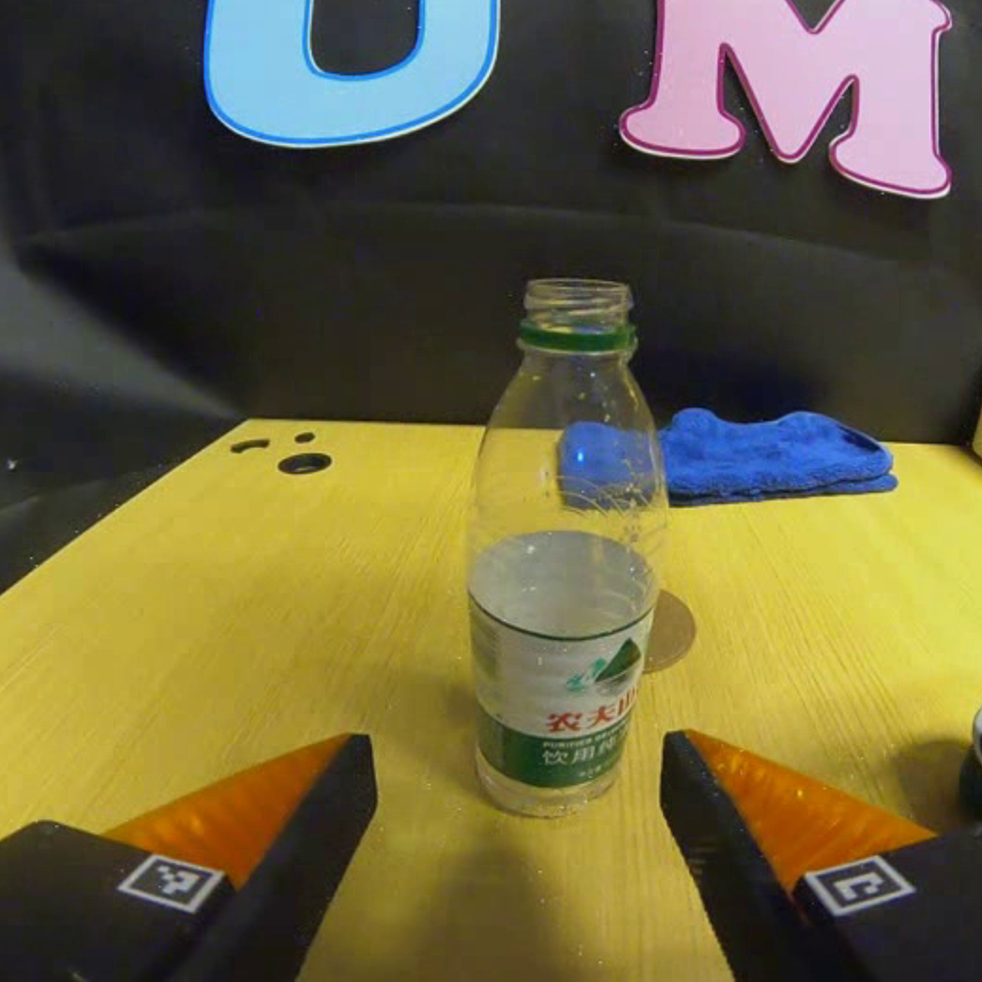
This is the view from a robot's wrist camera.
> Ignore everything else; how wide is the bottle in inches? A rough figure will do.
It measures about 2 inches.
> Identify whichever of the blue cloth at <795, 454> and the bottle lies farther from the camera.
The blue cloth sits farther back.
